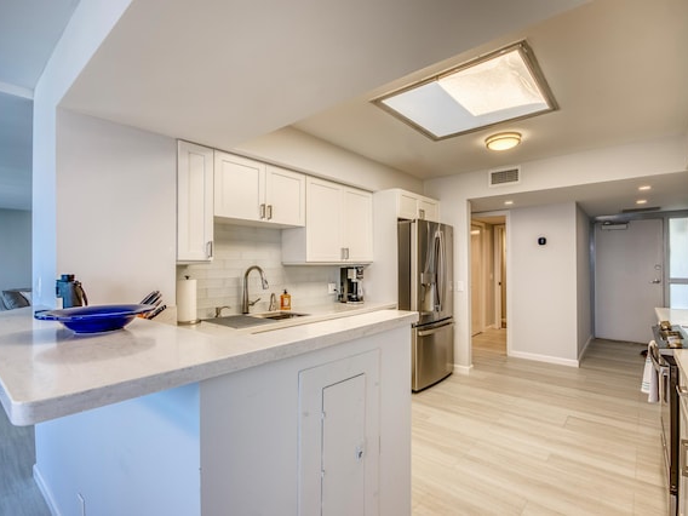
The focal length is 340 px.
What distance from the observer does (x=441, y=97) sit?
249 cm

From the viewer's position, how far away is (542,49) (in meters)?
1.84

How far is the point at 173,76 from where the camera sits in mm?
1512

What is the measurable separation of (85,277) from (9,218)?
7.98m

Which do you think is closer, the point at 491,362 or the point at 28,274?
the point at 491,362

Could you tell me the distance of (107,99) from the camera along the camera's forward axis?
173cm

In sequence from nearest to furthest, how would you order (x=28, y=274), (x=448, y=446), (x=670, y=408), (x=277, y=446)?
(x=277, y=446)
(x=670, y=408)
(x=448, y=446)
(x=28, y=274)

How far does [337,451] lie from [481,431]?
2089mm

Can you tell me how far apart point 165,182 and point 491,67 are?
216cm

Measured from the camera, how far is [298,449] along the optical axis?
1110 millimetres

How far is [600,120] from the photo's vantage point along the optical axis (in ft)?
8.97

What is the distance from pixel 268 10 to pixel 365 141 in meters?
2.21

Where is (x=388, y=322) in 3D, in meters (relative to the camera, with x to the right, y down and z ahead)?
(0.19, 0.27, 1.42)

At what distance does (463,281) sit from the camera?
4.39 metres

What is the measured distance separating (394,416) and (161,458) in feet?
3.02

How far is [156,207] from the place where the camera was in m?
2.17

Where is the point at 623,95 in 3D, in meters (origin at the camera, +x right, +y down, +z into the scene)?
(1.97, -1.15, 2.34)

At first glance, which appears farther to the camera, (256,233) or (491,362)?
(491,362)

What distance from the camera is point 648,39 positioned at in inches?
69.1

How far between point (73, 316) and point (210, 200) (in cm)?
145

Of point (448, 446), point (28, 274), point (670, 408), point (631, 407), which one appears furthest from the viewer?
point (28, 274)

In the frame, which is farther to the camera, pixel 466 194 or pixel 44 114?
pixel 466 194

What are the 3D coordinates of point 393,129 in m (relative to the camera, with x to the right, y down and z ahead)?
(0.43, -1.13, 2.96)
